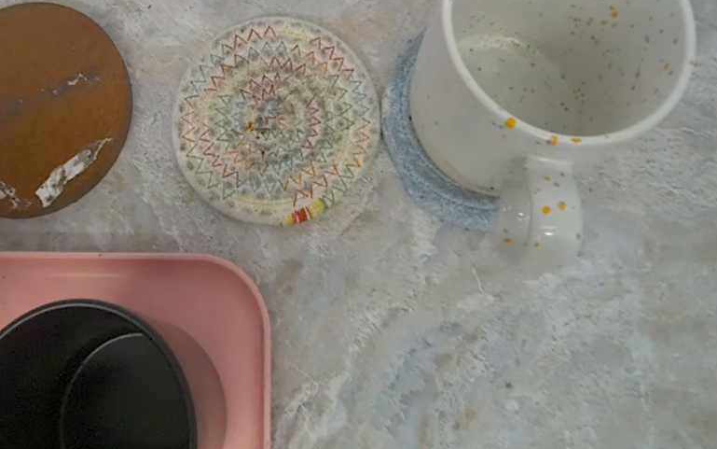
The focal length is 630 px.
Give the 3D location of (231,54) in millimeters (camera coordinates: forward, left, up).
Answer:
(325, 70, 86)

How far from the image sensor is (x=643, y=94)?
0.256 metres

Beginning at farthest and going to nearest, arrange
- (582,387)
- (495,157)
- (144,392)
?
(582,387)
(144,392)
(495,157)

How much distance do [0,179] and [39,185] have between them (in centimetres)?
2.1

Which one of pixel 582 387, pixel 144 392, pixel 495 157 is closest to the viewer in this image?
pixel 495 157

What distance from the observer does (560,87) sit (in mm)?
326

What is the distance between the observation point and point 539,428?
0.310 meters

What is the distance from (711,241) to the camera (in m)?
0.336

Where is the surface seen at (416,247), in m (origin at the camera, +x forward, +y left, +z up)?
(0.320, -0.025, -0.009)

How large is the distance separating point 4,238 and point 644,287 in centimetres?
31.7

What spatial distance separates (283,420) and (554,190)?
0.155 meters

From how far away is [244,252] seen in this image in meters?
0.312

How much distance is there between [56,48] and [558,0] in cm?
25.3

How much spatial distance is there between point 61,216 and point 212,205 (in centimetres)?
7.8

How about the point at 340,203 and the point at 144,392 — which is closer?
the point at 144,392

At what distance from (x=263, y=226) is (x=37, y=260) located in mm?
111

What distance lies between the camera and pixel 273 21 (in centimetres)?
33.0

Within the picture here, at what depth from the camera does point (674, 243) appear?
1.093 feet

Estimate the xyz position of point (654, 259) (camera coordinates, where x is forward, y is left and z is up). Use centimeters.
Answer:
(33.1, -14.0, -1.3)

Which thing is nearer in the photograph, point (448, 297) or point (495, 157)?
point (495, 157)

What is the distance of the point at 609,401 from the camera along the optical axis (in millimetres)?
316

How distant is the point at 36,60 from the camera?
309 millimetres

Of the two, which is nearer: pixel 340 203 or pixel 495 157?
pixel 495 157
